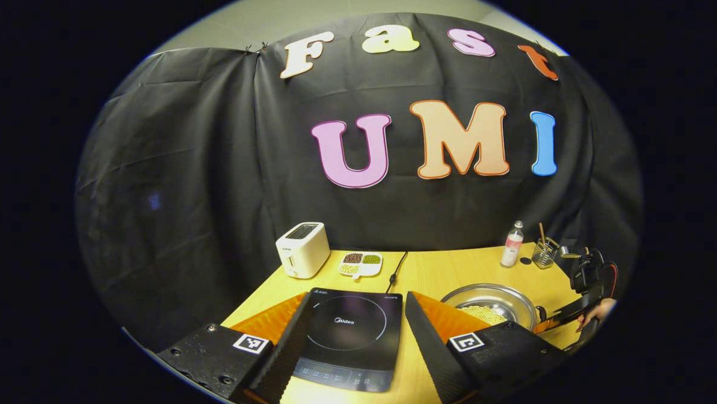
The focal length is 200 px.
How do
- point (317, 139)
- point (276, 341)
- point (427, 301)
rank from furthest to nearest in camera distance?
point (317, 139)
point (427, 301)
point (276, 341)

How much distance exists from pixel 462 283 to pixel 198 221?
94.5 cm

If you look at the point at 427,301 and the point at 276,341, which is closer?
the point at 276,341

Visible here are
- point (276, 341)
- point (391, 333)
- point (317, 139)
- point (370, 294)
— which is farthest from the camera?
point (317, 139)

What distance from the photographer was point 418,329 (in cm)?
9.6

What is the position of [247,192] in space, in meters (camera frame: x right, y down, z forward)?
(-0.493, -0.052, 0.754)

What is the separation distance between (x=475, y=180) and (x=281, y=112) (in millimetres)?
802

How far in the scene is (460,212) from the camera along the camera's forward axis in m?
0.619

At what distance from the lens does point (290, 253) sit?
0.579 metres

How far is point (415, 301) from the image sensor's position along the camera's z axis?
0.120 m

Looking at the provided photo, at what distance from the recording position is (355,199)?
70.4 cm

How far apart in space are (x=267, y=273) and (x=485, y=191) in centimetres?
103.7

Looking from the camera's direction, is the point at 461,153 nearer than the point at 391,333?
No

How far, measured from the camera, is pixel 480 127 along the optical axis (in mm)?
498

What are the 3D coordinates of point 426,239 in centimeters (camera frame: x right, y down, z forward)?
(25.7, 16.0, 68.2)

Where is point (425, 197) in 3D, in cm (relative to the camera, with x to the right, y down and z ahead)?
(23.2, -1.8, 63.6)

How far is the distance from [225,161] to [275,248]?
0.506 m

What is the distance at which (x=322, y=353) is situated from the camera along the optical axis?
266 millimetres

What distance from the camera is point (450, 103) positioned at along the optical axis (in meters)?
0.505

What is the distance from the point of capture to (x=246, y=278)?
71.8 cm

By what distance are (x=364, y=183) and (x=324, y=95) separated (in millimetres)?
414

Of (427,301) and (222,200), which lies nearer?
(427,301)

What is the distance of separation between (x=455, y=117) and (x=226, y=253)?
1.035 meters
